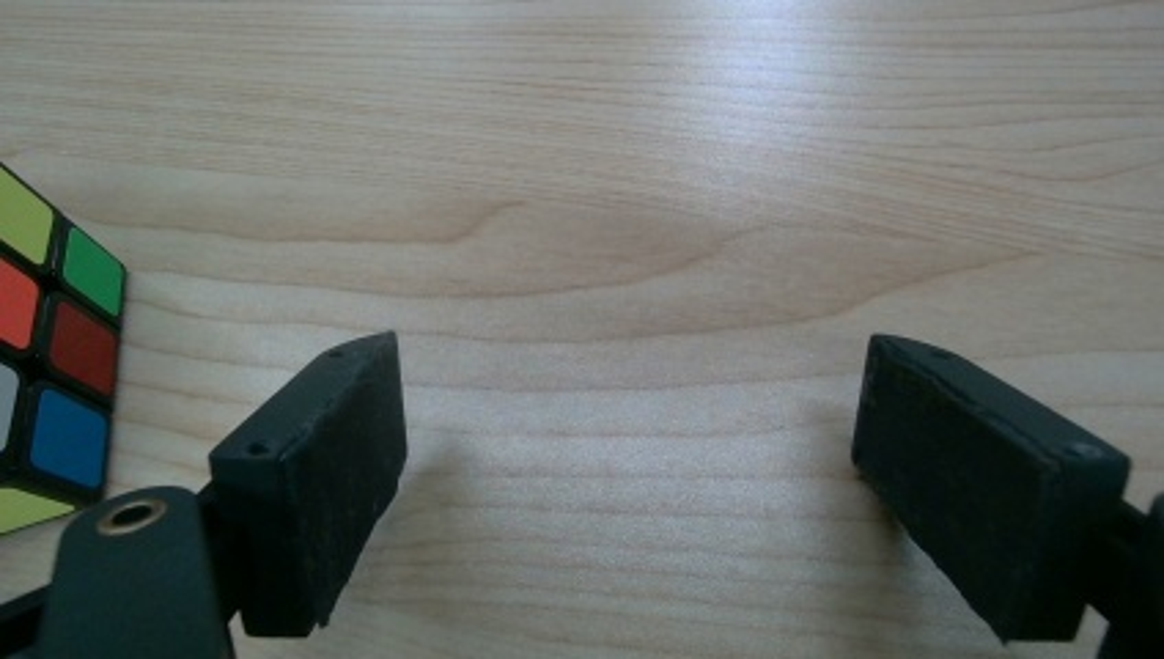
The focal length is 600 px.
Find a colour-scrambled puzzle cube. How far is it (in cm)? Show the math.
Position in the image: (61, 278)
Endpoints: (63, 218), (63, 514)
Size in pixels = 514 - 218 = 296 px
True size ≈ 5.7 cm
Depth = focal length × true size / size in pixels = 600 × 5.7 / 296 = 11.6 cm
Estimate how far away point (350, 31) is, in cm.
17.5
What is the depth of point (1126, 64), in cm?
14.7
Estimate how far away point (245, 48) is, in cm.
17.4
